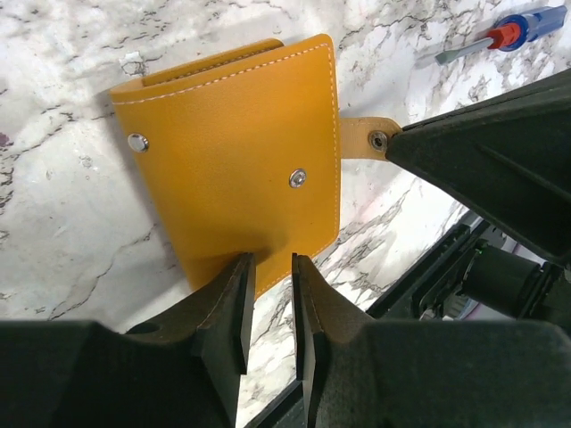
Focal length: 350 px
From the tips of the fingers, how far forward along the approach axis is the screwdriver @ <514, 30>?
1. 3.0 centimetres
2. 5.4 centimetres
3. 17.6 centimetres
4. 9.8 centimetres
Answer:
3
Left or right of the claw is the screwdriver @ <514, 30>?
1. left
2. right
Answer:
2
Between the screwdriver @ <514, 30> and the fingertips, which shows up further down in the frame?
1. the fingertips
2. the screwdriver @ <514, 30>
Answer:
1
